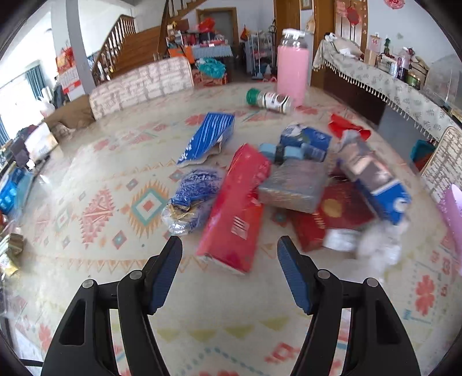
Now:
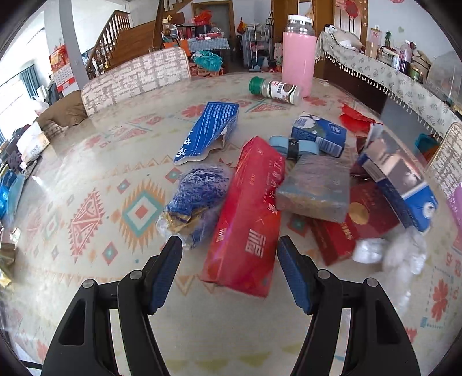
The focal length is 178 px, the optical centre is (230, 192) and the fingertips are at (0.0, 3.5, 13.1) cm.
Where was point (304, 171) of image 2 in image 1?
[285, 172]
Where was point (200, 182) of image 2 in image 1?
[198, 179]
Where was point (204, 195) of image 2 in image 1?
[201, 190]
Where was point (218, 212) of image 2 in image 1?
[212, 204]
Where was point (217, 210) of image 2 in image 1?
[211, 202]
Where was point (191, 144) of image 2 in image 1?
[192, 149]
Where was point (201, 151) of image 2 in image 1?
[200, 156]
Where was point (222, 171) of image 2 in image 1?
[216, 172]
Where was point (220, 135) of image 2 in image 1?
[216, 142]
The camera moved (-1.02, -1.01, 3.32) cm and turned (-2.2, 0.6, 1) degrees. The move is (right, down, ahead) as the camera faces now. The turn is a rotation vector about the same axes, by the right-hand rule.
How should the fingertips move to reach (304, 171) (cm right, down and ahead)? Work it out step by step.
Match in image 1: (285, 172)
Lens distortion: too large to triangulate
Depth by eye ~ 14.6 cm
Right of the camera ~ 6.5 cm
Down from the camera ~ -1.8 cm
Offset = (right, down, depth) - fingertips = (6.5, -1.8, 14.6) - (0.0, 3.5, 13.1) = (6.5, -5.3, 1.5) cm
Is that point where the fingertips would close? no
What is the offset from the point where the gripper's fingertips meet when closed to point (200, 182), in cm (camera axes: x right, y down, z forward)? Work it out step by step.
Match in image 1: (198, 179)
Lens distortion: small
Without the rotation = (198, 179) rotated by (2.2, -0.6, -1) degrees = (196, 173)
Shift in y = 173 - 182 = -9 px, too small to triangulate
Depth by eye ~ 14.4 cm
Right of the camera = (x - centre x) * depth / focal length = (200 - 230) * 14.4 / 178 = -2.4 cm
Down from the camera = (y - centre y) * depth / focal length = (182 - 192) * 14.4 / 178 = -0.8 cm
Offset = (right, down, depth) - fingertips = (-2.4, -0.8, 14.4) - (0.0, 3.5, 13.1) = (-2.4, -4.3, 1.3) cm
Is that point where the fingertips would close? no
